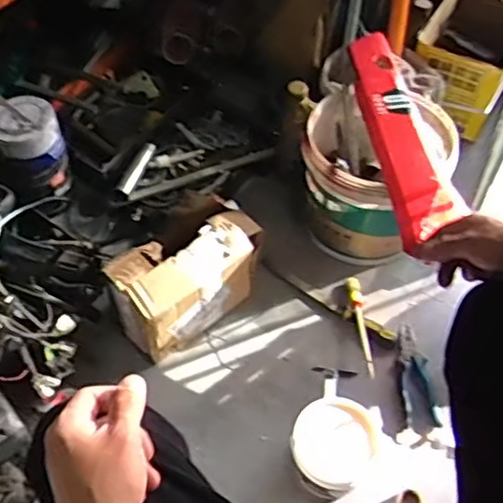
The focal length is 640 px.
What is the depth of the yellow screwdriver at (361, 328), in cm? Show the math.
Edge pixels: (353, 277), (369, 377)
True span across the view ≈ 18.7 cm
Apparent span = √((369 − 353)² + (377 − 277)²) = 101 px
Depth = focal length × true span ÷ apparent span = 640 × 18.7 ÷ 101 = 118.5 cm
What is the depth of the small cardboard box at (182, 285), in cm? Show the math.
Edge pixels: (114, 304), (262, 231)
True span across the view ≈ 29.5 cm
Apparent span = √((262 − 114)² + (304 − 231)²) = 165 px
Depth = focal length × true span ÷ apparent span = 640 × 29.5 ÷ 165 = 114.4 cm
